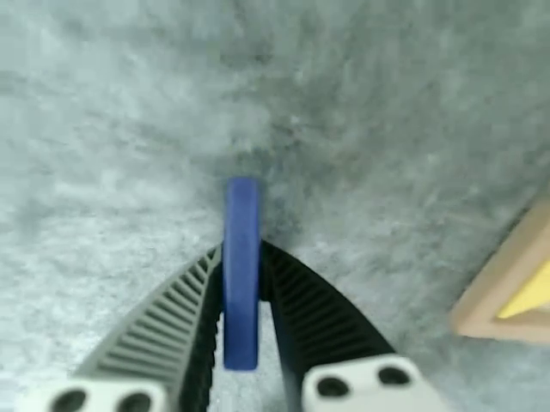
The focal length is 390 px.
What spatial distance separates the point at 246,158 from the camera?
114 mm

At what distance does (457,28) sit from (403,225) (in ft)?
0.20

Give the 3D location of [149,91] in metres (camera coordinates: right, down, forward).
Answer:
(-0.033, -0.031, 0.102)

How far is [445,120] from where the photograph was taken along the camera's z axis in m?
0.11

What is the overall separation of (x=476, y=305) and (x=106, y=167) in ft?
0.45

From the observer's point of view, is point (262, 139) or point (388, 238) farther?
point (388, 238)

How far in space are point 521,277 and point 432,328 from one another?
0.04 metres

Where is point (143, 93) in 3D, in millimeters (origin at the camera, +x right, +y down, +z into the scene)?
(-34, -30, 102)

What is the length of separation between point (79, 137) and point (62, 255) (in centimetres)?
4.7

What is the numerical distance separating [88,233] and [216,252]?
4.4cm

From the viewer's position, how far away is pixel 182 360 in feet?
0.27

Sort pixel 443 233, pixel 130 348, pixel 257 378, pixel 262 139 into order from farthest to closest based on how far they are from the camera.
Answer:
pixel 257 378 > pixel 443 233 > pixel 262 139 > pixel 130 348

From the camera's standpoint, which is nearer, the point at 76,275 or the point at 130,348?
the point at 130,348

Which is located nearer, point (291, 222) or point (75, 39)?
point (75, 39)

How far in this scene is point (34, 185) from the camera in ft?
0.39

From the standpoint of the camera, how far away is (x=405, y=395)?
0.07 m

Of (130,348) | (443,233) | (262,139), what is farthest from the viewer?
(443,233)

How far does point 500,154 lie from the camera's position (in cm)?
11.2

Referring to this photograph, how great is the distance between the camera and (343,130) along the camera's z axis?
108 millimetres

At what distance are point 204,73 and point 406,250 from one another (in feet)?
0.29

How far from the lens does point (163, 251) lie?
0.13 metres

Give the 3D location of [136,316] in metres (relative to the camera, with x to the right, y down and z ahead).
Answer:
(-0.034, 0.026, 0.095)

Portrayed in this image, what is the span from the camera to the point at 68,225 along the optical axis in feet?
0.42
